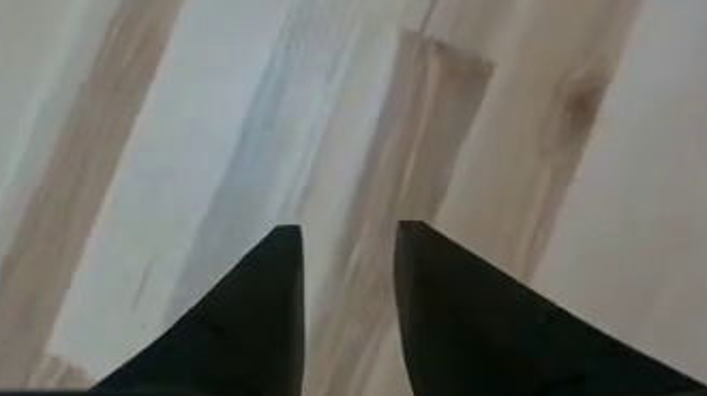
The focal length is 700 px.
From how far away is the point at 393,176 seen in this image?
0.285 m

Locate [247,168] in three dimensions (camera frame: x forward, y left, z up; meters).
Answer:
(0.288, 0.045, 0.013)

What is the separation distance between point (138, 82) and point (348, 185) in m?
0.100

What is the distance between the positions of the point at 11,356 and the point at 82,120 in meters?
0.107

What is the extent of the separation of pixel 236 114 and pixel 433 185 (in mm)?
86

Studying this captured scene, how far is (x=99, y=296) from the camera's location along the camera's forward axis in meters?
0.292

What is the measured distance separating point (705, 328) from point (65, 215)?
26.1 centimetres

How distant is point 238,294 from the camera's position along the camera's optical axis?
8.0 centimetres

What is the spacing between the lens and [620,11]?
0.917ft

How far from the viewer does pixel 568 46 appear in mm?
281

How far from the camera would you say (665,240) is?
0.282 m

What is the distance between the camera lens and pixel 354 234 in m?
0.287

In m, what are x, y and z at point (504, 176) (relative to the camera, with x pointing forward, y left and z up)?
(0.284, -0.059, 0.009)

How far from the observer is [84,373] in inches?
11.55

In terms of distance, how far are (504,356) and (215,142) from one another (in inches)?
9.26

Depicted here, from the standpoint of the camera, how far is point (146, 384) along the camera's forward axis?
0.061 meters

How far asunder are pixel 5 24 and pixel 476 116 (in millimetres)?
209

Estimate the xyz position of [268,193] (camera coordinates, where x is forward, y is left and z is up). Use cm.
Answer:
(28.8, 3.6, 0.2)
